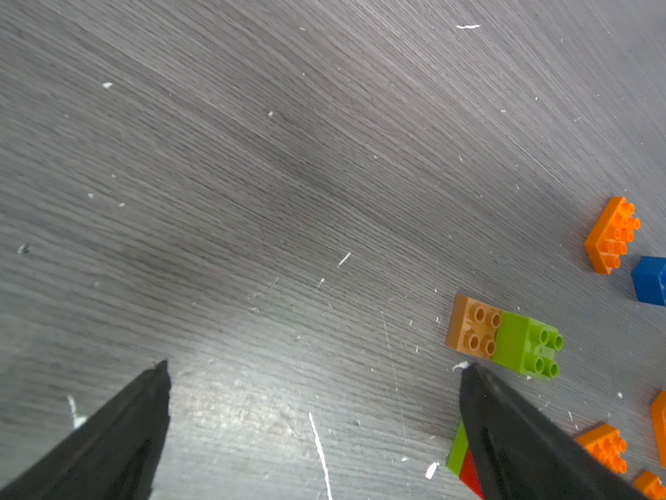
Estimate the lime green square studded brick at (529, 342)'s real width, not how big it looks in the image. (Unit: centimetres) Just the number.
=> 3.7
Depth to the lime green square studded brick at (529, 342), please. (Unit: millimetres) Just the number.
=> 194
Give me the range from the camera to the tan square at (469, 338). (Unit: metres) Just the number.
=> 0.194
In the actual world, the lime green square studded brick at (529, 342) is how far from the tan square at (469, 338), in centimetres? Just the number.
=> 3.7
